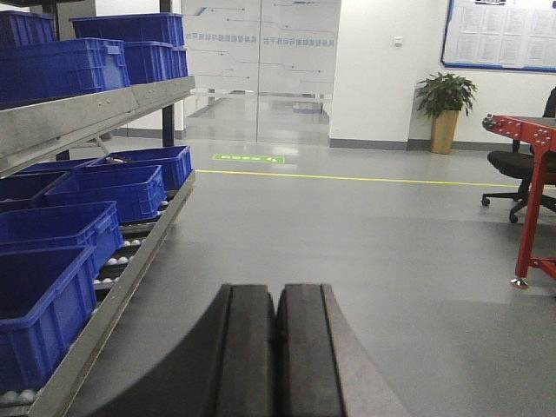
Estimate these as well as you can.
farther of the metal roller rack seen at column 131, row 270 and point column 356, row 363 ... the metal roller rack seen at column 131, row 270
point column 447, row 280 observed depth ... 7.0 feet
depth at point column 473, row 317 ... 6.0 feet
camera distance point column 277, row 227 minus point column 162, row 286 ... 2.4 feet
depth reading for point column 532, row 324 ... 5.9 feet
